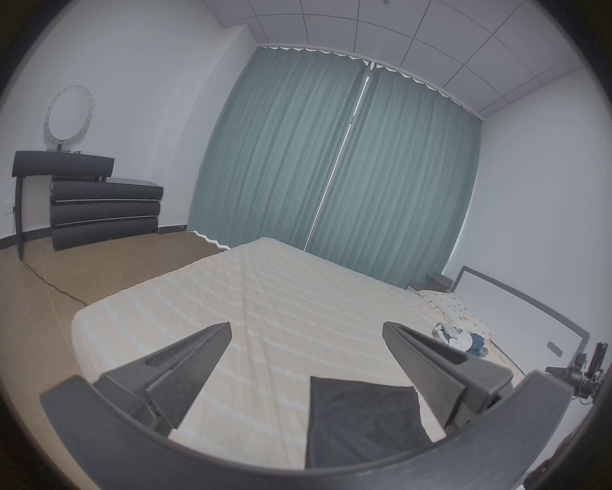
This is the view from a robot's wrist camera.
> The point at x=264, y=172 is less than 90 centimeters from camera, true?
nope
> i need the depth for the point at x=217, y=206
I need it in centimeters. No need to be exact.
approximately 188 centimeters
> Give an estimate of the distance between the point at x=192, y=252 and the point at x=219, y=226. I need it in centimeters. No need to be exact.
approximately 52 centimeters
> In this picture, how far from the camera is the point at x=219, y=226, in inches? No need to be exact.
approximately 76 inches
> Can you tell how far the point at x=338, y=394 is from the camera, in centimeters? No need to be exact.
approximately 30 centimeters
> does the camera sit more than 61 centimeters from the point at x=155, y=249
yep
